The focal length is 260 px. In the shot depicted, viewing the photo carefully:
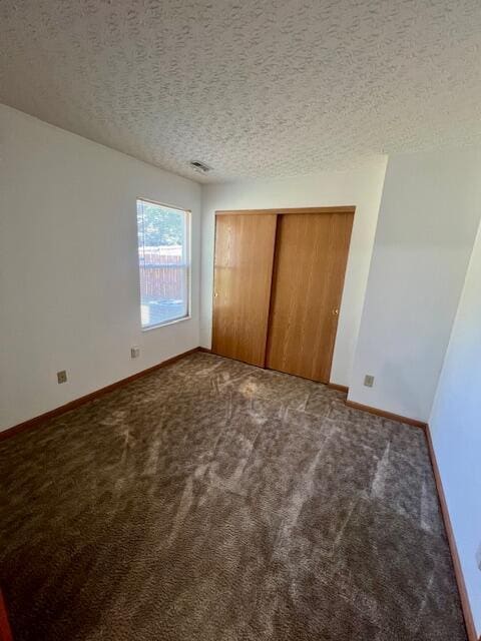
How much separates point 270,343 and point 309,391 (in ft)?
2.68

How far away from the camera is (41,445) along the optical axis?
198cm

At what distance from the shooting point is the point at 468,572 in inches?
48.0

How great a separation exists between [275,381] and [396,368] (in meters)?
1.33

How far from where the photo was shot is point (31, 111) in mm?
1825

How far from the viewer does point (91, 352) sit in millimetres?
2580

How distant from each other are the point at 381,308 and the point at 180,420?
7.03ft

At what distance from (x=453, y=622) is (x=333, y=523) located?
56 cm

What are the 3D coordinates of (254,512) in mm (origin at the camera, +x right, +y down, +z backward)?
(80, 1134, -1562)

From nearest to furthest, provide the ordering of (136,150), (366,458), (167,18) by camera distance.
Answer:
(167,18), (366,458), (136,150)

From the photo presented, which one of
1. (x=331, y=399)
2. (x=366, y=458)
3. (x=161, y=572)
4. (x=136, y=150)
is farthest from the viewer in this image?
(x=331, y=399)

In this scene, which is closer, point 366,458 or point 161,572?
point 161,572

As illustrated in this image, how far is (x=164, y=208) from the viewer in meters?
3.18

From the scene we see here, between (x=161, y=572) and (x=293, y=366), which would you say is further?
(x=293, y=366)

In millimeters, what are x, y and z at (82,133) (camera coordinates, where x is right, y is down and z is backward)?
(-1280, -1515, -2143)

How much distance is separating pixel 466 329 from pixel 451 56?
160cm

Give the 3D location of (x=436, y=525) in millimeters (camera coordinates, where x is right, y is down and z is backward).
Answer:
(1165, 1218, -1571)

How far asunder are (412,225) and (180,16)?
2.18 meters

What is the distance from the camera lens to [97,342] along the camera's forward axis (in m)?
2.62

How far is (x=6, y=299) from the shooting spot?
1.93 m

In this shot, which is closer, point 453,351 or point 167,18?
point 167,18

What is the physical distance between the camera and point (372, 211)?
8.69 feet

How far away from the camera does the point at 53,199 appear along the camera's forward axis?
2100 mm
